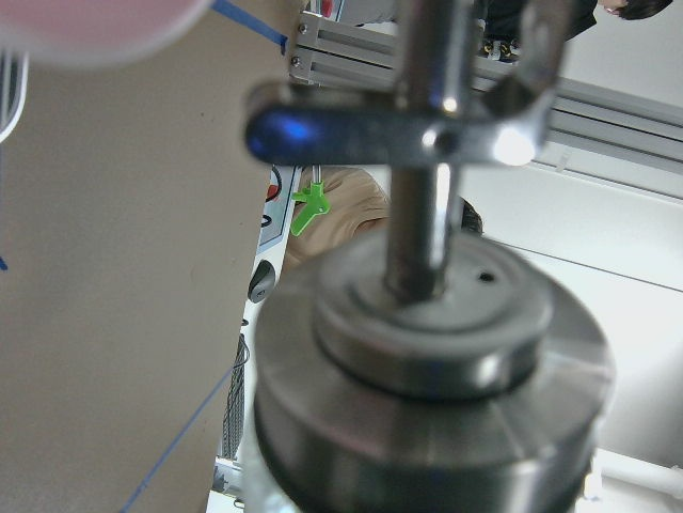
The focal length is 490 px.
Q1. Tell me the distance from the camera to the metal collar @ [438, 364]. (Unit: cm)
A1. 12.2 cm

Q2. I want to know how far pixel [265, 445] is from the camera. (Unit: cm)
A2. 13.8 cm

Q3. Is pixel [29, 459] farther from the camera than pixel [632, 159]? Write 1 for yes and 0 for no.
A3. 0

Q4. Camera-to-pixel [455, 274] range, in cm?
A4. 15.1 cm

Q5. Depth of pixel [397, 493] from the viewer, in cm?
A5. 11.4 cm

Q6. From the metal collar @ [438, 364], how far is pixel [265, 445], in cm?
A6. 5.4 cm

